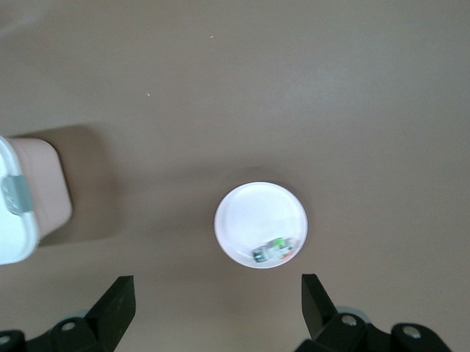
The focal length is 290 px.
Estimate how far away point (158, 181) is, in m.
0.597
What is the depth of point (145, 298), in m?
0.655
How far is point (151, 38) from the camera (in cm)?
54.3
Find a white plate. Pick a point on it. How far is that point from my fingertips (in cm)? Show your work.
Where the fingertips would meet: pixel (218, 280), depth: about 16.4 cm
White plate: pixel (260, 216), depth: about 57.9 cm
Forward = object depth - fingertip depth = 57.9 - 16.4 = 41.5 cm
Right of the fingertips: about 5.9 cm
Down from the fingertips: about 2.1 cm
Total distance = sqrt(forward^2 + right^2 + down^2) = sqrt(41.5^2 + 5.9^2 + 2.1^2) = 42.0 cm
